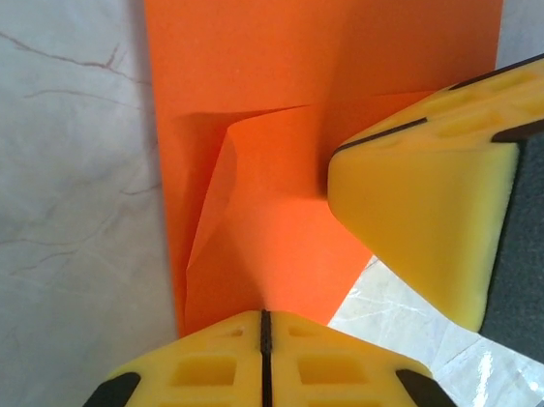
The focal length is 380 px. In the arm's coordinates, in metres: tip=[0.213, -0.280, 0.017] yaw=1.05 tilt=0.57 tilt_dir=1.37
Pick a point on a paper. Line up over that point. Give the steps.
Paper: at (326, 51)
Where the gripper would land: (261, 327)
Offset right in the image ≈ 0.016 m
Offset up in the image ≈ 0.065 m
Image right, in the arm's axes = (cos(yaw), sin(yaw)) = (cos(1.05), sin(1.05)) = (0.498, 0.867)
Image up, in the arm's axes = (-sin(yaw), cos(yaw)) = (-0.867, 0.498)
Move = offset right × image right + offset up × image up = 0.016 × (0.498, 0.867) + 0.065 × (-0.867, 0.498) = (-0.048, 0.046) m
New position = tip + move = (0.213, -0.280) + (-0.048, 0.046) = (0.165, -0.234) m
Length of the move = √((-0.048)² + 0.046²) = 0.066 m
Lined up to begin with (within 0.02 m)? 0.066 ≥ 0.02, so no
